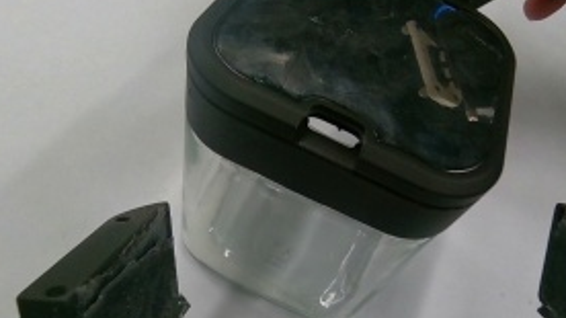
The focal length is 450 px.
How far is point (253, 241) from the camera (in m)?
0.13
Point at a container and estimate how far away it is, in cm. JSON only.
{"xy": [351, 72], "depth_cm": 10.1}
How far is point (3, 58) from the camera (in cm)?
18.3
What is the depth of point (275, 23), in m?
0.10
